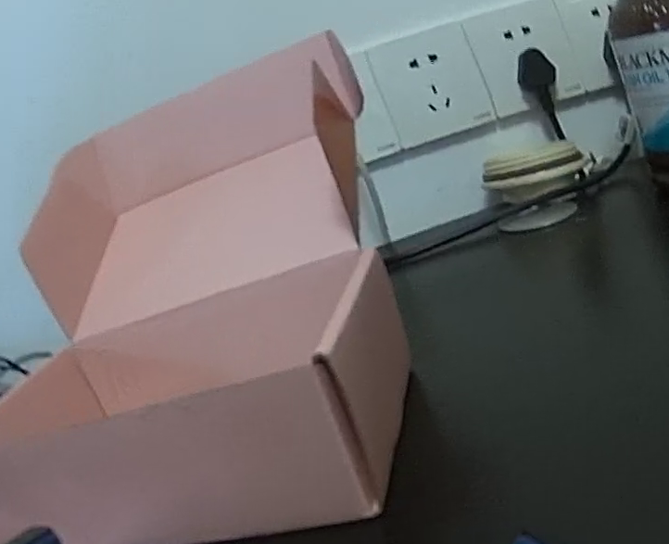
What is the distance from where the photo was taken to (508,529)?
0.18 m

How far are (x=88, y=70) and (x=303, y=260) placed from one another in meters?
0.35

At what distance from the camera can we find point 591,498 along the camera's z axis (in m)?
0.18

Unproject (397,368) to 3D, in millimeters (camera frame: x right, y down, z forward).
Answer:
(26, 39, 280)

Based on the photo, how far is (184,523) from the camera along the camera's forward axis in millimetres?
220

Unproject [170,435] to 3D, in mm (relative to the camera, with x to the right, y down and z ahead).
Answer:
(-51, 51, 207)

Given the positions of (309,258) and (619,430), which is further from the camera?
(309,258)

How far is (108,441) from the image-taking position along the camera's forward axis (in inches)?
8.39

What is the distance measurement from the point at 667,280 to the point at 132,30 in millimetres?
458

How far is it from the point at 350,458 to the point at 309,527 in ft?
0.10

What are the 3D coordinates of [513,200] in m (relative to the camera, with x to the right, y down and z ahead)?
(0.139, -0.057, 0.519)

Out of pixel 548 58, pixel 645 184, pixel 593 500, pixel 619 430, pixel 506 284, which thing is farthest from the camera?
pixel 548 58

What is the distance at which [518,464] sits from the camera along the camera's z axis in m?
0.21

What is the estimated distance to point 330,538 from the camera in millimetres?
208

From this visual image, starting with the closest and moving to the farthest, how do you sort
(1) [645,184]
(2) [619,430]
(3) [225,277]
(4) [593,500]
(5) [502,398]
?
(4) [593,500] < (2) [619,430] < (5) [502,398] < (3) [225,277] < (1) [645,184]

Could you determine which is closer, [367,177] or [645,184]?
[645,184]

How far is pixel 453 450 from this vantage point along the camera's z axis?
23.3 cm

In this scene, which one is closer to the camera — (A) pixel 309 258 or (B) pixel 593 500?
(B) pixel 593 500

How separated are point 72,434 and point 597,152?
0.50 m

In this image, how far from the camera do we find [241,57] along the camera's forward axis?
0.55 metres

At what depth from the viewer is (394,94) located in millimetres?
557

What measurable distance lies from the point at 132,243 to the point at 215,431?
0.22 metres

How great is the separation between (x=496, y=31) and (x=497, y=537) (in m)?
0.47
